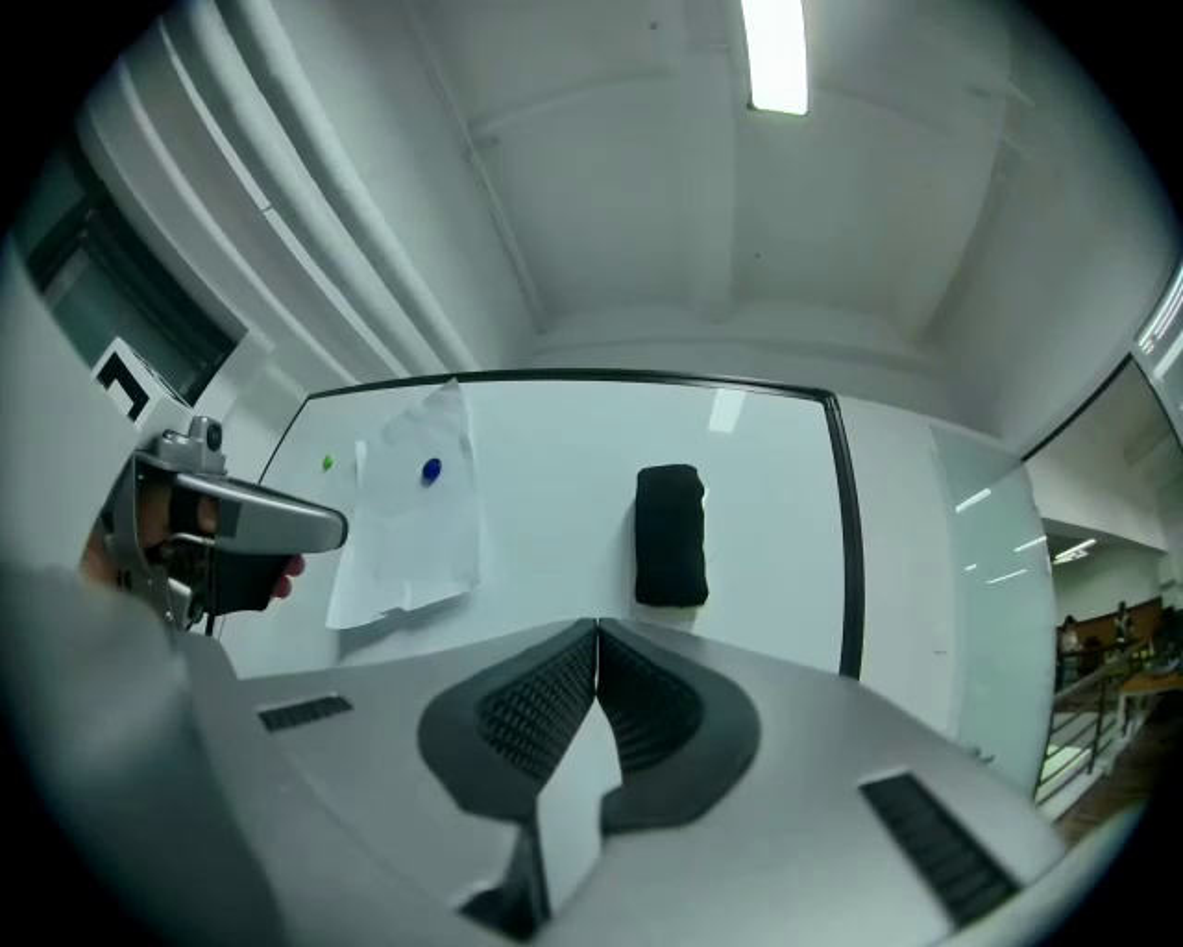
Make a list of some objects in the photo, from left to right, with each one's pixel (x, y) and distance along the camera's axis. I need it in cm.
1. white paper sheet: [414, 531]; 28.8 cm
2. whiteboard: [559, 461]; 29.8 cm
3. black eraser: [668, 509]; 21.0 cm

